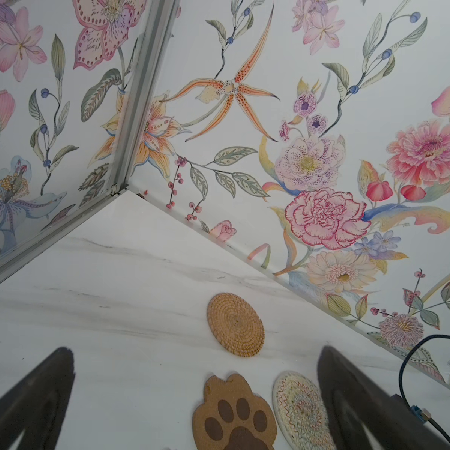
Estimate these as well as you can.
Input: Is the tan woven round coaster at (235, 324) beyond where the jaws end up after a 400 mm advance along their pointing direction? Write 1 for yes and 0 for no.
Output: 0
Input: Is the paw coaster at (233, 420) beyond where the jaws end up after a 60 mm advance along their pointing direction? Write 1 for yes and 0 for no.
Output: 1
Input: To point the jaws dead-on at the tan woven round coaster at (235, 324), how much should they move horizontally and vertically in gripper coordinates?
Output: Move the gripper 2.8 in right and 9.9 in down.
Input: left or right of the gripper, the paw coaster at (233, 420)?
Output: Going by the photo, right.
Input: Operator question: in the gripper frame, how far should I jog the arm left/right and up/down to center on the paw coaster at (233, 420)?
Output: To center the paw coaster at (233, 420) on the tool axis, the gripper moves 1.9 in right and 10.4 in down.
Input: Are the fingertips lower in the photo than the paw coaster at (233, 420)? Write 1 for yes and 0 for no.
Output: 0.
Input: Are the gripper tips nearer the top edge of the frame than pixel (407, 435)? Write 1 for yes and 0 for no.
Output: 1.
